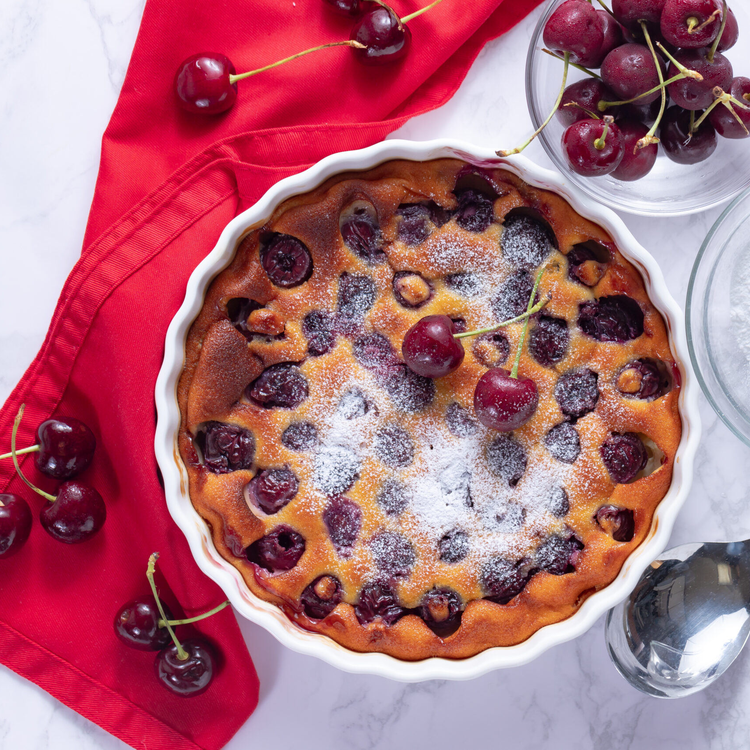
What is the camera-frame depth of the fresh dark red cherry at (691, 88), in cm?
76.3
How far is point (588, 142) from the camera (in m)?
0.758
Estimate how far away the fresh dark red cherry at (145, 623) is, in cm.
80.4
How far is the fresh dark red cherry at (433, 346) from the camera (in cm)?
74.5
